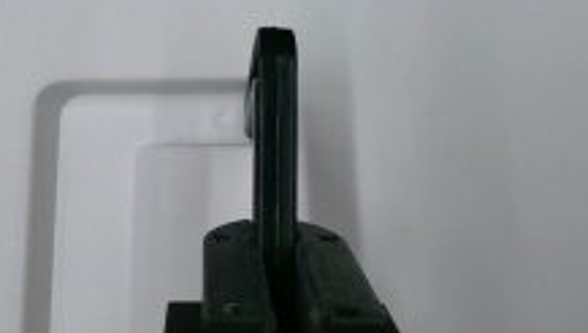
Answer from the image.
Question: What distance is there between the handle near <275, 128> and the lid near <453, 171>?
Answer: 0.051 meters

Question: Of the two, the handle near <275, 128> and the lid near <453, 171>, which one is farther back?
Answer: The lid

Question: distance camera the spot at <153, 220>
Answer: 0.127 meters

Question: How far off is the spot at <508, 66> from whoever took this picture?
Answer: 0.135 meters

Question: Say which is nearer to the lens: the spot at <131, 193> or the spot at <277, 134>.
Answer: The spot at <277, 134>

